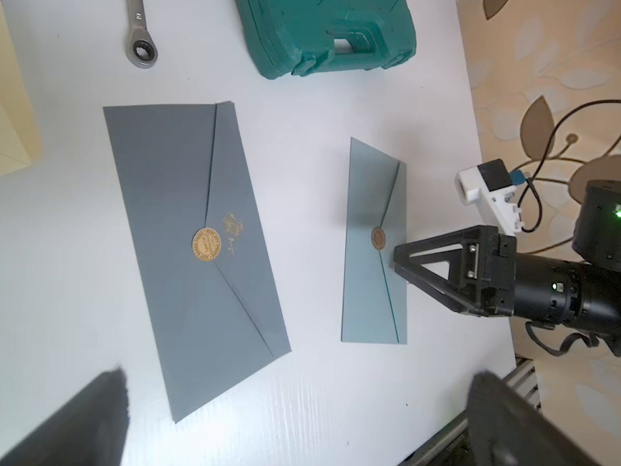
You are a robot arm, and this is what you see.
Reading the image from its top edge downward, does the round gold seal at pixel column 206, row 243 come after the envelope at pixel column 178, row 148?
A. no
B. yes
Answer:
B.
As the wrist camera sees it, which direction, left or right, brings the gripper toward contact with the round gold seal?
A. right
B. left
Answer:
B.
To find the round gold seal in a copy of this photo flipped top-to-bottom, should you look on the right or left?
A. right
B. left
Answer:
B.
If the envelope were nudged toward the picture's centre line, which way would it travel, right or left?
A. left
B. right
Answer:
B.
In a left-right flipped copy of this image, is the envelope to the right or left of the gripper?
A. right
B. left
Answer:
A.
